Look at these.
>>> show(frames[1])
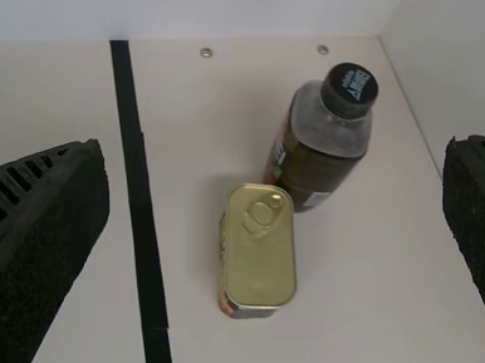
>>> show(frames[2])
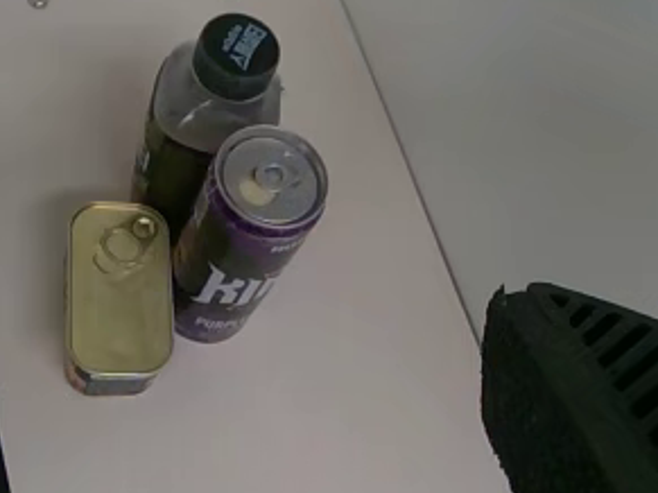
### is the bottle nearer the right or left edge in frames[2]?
Left

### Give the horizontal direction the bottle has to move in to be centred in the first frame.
Left

